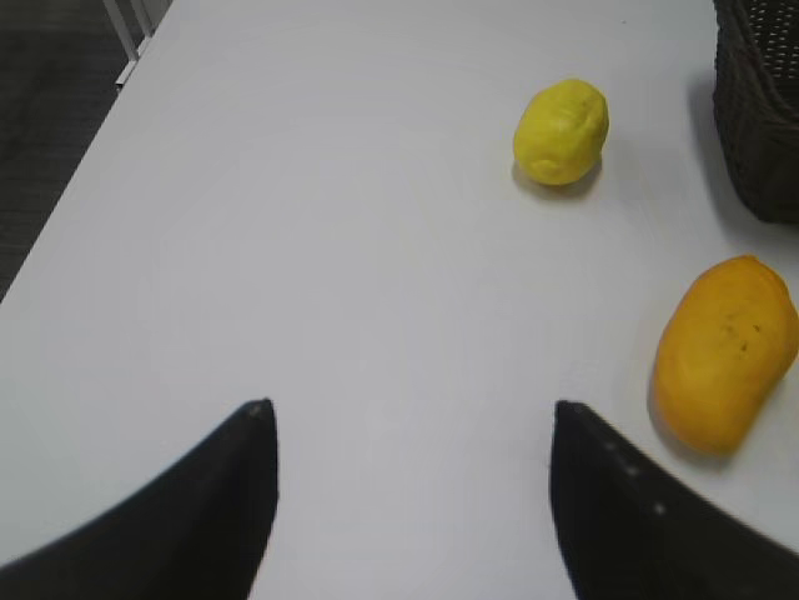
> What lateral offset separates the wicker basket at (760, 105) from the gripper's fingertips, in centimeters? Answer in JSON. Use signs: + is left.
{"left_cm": -21.8}
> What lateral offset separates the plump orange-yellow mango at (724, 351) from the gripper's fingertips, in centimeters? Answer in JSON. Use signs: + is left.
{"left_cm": -17.0}
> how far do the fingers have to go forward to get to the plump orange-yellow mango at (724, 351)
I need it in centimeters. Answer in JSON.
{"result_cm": 19.9}
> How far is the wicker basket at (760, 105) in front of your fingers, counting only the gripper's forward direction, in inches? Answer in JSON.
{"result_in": 11.7}
